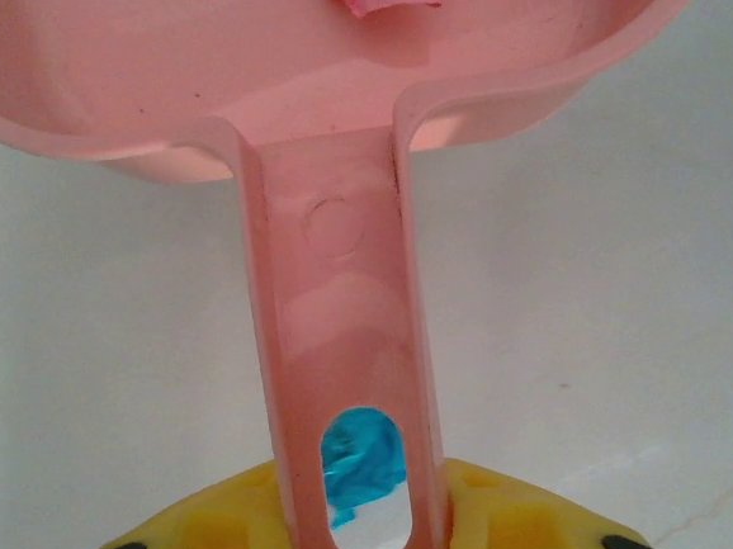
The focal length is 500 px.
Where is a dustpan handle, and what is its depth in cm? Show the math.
Position in the image: (327, 200)
Opposite edges: (264, 377), (425, 340)
Size in pixels = sqrt((425 - 264)**2 + (377 - 340)**2) = 165 px
Real size ~ 2.4 cm
Depth = focal length * real size / size in pixels = 500 * 2.4 / 165 = 7.3 cm
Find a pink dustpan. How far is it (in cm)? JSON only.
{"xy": [304, 98], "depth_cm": 10.9}
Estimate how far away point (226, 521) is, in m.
0.070
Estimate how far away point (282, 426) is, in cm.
7.4
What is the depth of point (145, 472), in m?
0.200
